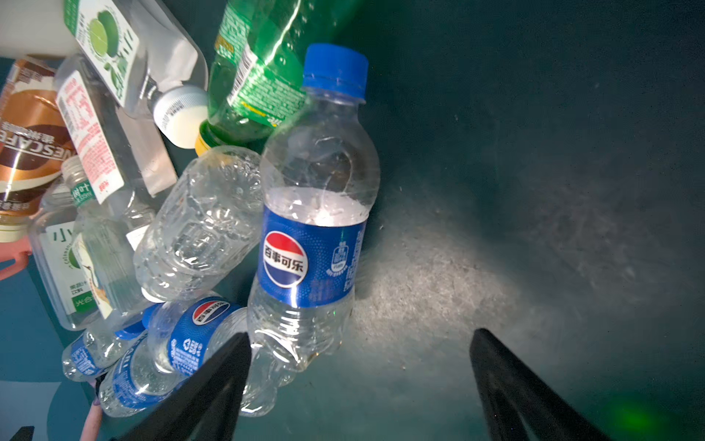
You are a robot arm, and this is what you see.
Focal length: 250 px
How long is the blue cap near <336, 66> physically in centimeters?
From one end to the other, the blue cap near <336, 66> is roughly 2.8 cm.
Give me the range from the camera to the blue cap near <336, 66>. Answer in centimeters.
Relative to the camera, the blue cap near <336, 66> sits at a depth of 10.6 cm.
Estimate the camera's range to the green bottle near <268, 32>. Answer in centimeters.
The depth of the green bottle near <268, 32> is 11.6 cm.
